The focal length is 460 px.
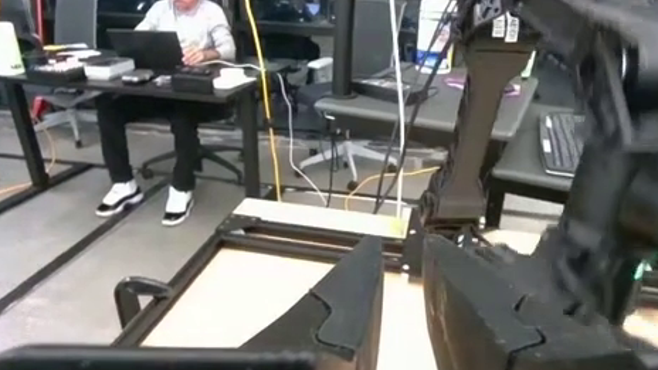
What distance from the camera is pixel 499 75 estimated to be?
0.506m

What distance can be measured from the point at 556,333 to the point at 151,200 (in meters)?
3.009

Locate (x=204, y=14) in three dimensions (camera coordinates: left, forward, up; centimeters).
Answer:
(72.5, 274.1, 100.3)

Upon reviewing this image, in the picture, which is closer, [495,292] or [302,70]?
[495,292]

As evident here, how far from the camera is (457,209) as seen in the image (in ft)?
2.071

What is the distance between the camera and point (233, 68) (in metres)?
2.485

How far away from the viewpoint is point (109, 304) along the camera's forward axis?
1.995m

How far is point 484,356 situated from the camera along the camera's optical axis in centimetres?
6.7

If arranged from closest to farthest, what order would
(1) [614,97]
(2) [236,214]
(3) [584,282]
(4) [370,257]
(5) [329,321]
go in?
(5) [329,321] < (4) [370,257] < (1) [614,97] < (3) [584,282] < (2) [236,214]

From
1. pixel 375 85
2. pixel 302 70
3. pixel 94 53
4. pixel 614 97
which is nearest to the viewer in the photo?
pixel 614 97

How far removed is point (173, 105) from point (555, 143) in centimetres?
197.9

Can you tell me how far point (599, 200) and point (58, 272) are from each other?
2415 millimetres

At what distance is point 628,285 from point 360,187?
7.949 feet

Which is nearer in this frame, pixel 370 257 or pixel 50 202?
pixel 370 257

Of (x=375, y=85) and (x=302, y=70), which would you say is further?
(x=302, y=70)

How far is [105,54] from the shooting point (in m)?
2.599

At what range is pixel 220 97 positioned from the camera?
6.791 feet

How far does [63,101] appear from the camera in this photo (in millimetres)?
3514

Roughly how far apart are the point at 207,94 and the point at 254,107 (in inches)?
11.96

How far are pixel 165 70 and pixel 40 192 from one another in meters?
1.283

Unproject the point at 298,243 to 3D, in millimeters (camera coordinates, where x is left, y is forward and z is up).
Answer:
(50, 792, -99)

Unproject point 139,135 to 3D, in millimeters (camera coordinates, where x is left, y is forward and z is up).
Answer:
(1499, 3762, 396)

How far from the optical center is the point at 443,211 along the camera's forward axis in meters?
0.634
